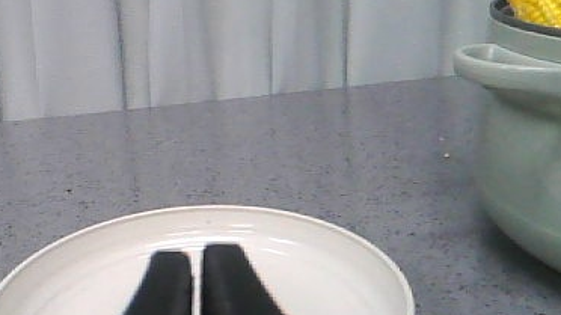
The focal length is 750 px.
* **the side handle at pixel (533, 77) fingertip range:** 26 cm
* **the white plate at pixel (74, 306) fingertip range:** 27 cm
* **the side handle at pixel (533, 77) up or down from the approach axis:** down
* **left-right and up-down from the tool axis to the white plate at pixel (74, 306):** 6 cm to the left, 16 cm down
